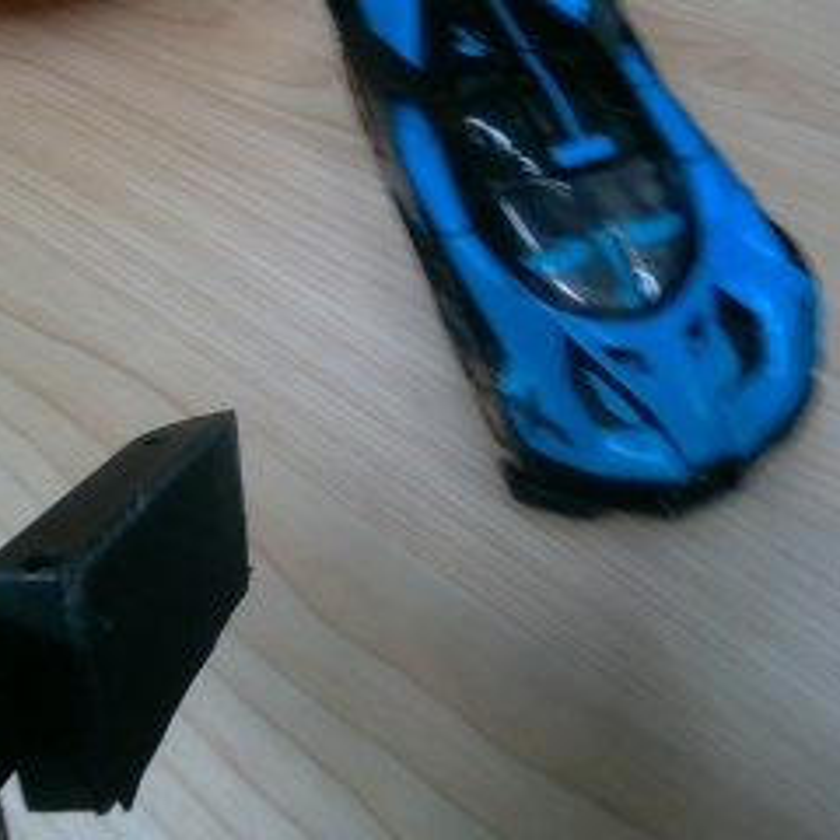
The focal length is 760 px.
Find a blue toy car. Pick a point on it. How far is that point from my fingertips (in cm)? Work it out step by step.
Where the fingertips would meet: pixel (535, 463), depth ≈ 11.2 cm
Blue toy car: pixel (621, 281), depth ≈ 14.2 cm
Forward = object depth - fingertip depth = 14.2 - 11.2 = 3.0 cm
Right of the fingertips ≈ 1.9 cm
Down from the fingertips ≈ -3.2 cm
Straight-line distance = sqrt(forward^2 + right^2 + down^2) = sqrt(3.0^2 + 1.9^2 + (-3.2)^2) = 4.8 cm
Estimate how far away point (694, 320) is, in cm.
14.2
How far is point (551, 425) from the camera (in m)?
0.14
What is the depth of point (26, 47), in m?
0.21
